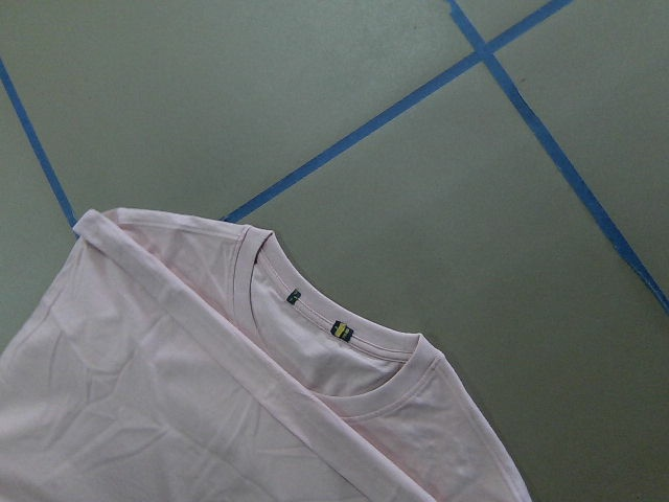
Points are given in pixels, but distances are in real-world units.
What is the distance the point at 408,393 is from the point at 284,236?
163 millimetres

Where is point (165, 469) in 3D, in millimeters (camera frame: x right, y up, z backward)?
(-149, -192, -422)

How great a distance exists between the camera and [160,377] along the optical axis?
16.86 inches

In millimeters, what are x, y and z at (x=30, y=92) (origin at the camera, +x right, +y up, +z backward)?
(-306, 157, -483)

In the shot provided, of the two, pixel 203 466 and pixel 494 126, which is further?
pixel 203 466

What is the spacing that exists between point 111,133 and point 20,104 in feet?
0.374

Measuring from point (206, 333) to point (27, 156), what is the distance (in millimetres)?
261

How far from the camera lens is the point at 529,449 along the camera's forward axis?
14.11 inches

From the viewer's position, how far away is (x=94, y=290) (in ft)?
1.479

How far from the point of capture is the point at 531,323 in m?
0.364

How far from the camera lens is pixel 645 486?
1.113 ft

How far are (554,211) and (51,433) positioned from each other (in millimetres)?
481

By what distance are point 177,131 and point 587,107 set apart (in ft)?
1.131

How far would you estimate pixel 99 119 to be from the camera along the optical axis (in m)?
0.463

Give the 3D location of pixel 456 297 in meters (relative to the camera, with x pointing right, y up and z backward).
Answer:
(0.094, -0.038, -0.377)

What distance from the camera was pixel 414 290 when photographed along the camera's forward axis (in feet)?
1.263

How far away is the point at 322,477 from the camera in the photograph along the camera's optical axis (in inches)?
15.38

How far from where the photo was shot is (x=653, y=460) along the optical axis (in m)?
0.339

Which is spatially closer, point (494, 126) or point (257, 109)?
point (494, 126)

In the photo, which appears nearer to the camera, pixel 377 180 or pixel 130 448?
pixel 377 180

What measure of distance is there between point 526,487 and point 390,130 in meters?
0.294
